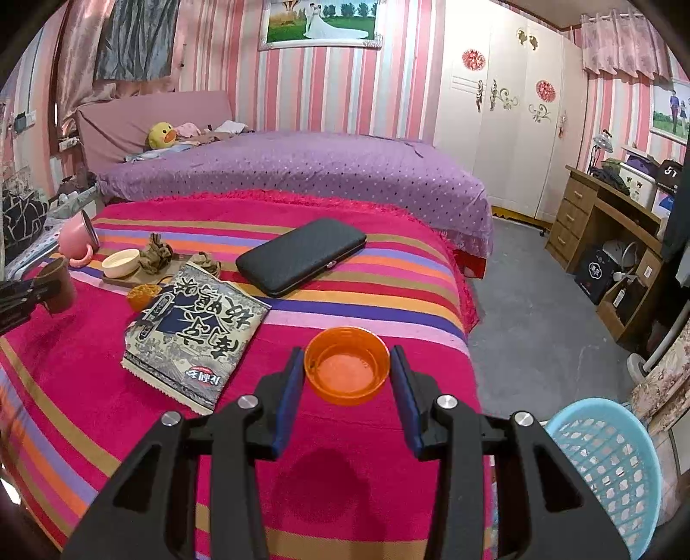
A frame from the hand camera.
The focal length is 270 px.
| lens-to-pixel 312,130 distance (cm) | 253.9 |
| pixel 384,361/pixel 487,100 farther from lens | pixel 487,100 |
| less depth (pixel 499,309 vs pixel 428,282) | pixel 428,282 |
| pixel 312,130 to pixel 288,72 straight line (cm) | 76.5 |
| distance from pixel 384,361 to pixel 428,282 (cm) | 19.3 |
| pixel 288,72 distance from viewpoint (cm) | 214.8 |
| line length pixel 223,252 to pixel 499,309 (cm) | 116.5 |
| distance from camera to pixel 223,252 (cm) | 31.2 |
